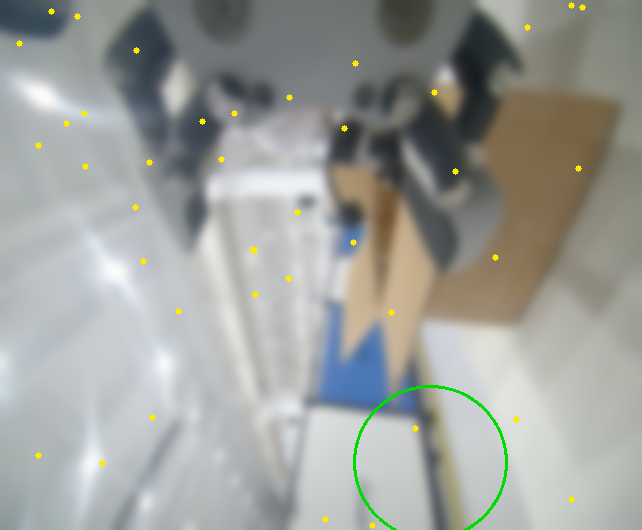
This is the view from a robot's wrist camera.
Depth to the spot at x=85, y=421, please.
3.18 metres
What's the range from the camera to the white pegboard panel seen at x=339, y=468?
1.82 metres
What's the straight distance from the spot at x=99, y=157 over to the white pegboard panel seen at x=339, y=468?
5.06 metres
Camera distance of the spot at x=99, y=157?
3.46 metres
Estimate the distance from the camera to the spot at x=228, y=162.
5.37 metres
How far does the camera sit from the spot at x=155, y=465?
4.24 metres
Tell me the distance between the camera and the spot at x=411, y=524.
1.55 metres
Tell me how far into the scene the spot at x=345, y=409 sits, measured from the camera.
2.18 metres
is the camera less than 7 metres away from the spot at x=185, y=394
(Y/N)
Y
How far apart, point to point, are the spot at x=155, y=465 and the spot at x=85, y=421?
1.87 metres
